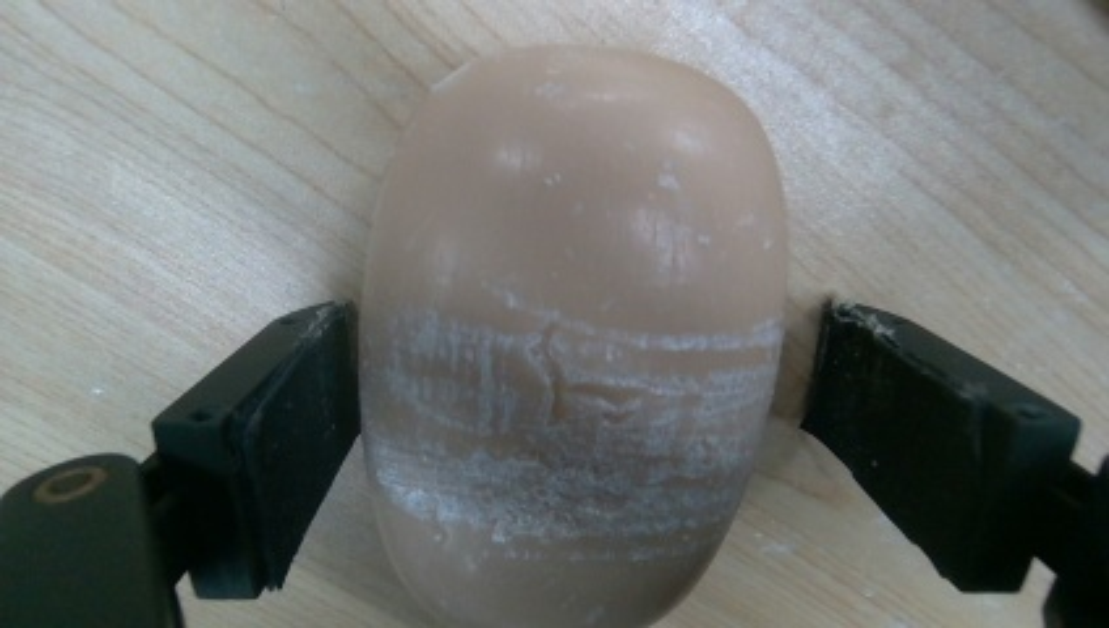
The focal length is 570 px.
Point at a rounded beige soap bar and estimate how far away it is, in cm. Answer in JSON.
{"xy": [576, 328], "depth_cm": 6.5}
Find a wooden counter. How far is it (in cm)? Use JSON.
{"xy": [158, 119], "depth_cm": 8.5}
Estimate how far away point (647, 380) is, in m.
0.068
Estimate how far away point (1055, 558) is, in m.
0.061
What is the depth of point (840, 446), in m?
0.086
